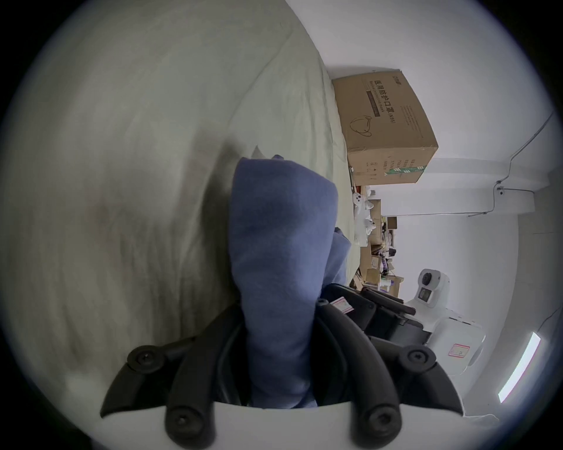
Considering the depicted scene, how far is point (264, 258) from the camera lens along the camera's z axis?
7.9cm

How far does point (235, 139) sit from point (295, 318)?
108mm

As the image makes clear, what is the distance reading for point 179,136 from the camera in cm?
6.1

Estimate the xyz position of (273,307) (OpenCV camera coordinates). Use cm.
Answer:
(-0.4, 3.9, 7.3)

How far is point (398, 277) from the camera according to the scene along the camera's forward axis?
248.7 cm

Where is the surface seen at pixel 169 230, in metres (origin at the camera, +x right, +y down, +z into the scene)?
(-0.048, 0.002, 0.062)

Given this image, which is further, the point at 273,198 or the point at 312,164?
the point at 312,164

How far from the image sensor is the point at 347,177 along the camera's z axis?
0.60m

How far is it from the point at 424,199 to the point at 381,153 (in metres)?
2.76

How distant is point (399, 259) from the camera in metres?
2.67

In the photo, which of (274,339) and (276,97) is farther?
(276,97)

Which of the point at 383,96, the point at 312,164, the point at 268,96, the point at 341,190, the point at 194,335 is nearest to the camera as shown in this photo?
the point at 194,335

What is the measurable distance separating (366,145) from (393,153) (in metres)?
0.15

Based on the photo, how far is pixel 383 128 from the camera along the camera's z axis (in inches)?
24.93

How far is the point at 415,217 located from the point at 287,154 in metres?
3.46

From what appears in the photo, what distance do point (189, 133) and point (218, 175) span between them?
0.03m

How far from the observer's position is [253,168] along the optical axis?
83mm

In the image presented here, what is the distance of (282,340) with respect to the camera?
69mm

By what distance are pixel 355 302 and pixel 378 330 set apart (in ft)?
0.13

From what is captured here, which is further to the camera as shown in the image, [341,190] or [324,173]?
[341,190]

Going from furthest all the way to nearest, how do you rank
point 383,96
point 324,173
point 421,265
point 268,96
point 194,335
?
point 421,265, point 383,96, point 324,173, point 268,96, point 194,335

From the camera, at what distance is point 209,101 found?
0.07 meters

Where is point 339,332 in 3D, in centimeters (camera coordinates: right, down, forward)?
(2.6, 4.8, 6.3)
